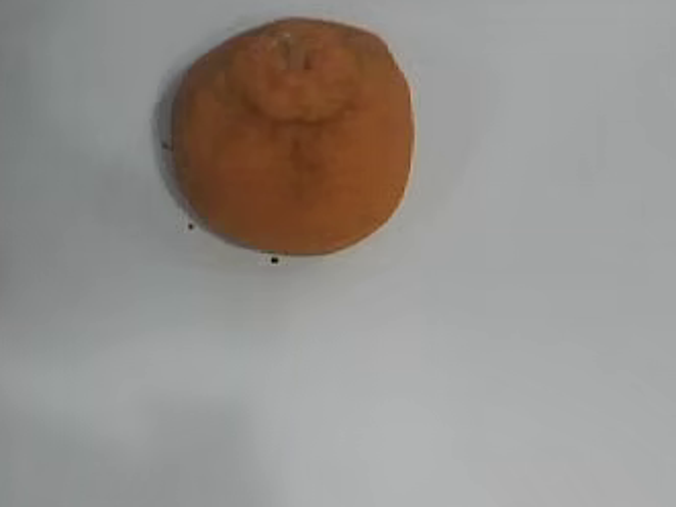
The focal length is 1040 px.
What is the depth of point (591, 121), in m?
0.321
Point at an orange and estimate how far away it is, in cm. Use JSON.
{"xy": [293, 135], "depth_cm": 28.1}
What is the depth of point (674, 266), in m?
0.318
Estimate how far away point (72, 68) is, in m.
0.329
